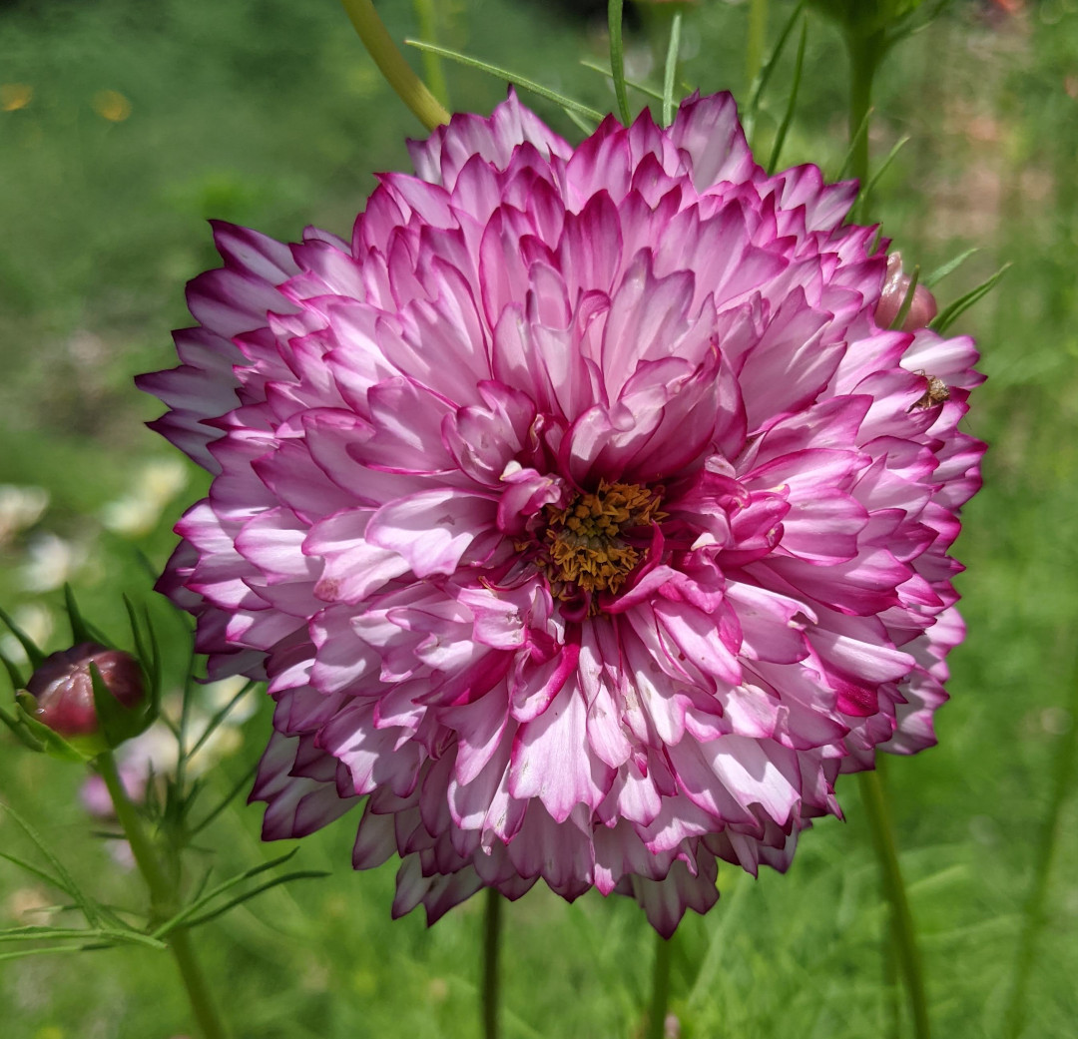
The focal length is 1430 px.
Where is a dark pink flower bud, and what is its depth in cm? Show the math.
Pixel: (78, 687)
Edge pixels: (34, 712), (138, 665)
Apparent span = √((138 - 34)² + (712 - 665)²) = 114 px
Real span ≈ 1.1 cm
Depth = focal length × real span / apparent span = 1430 × 1.1 / 114 = 13.8 cm
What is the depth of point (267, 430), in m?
0.127
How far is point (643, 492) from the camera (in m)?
0.137
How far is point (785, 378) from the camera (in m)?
0.125
